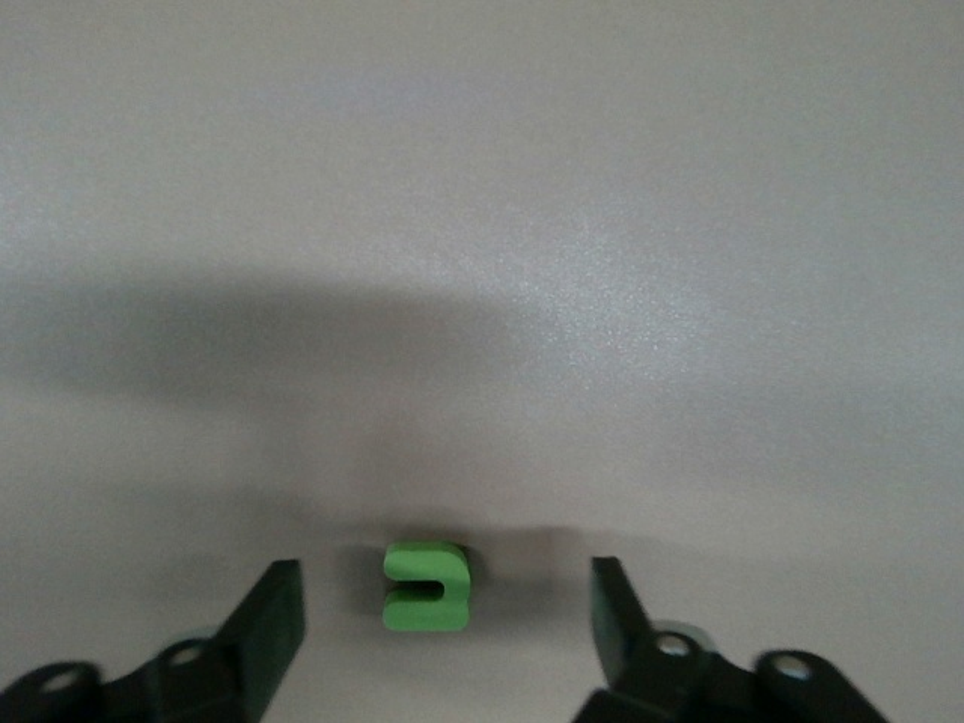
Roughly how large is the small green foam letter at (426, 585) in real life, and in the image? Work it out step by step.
Actual size: about 2.4 cm
Edges: (426, 543), (426, 630)
Apparent size = 630 - 543 = 87 px
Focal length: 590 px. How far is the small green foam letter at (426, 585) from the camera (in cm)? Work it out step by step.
Distance from the camera = focal length * actual size / apparent size = 590 * 2.4 / 87 = 16.3 cm
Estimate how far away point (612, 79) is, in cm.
16.4
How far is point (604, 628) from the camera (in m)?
0.134
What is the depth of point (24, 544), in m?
0.158
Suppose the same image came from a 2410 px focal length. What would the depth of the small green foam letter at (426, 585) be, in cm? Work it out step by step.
Distance from the camera = focal length * actual size / apparent size = 2410 * 2.4 / 87 = 66.5 cm
